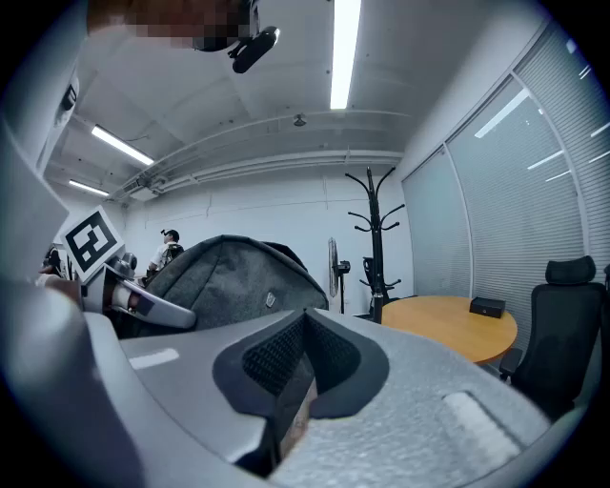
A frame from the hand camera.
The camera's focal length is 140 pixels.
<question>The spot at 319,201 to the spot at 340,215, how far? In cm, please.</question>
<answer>44</answer>
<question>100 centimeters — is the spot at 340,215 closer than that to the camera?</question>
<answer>no</answer>
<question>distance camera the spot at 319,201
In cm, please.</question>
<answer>243</answer>
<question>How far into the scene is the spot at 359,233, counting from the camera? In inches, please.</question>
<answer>91</answer>
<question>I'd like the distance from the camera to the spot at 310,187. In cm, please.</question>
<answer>247</answer>
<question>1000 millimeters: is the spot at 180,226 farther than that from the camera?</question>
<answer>yes</answer>
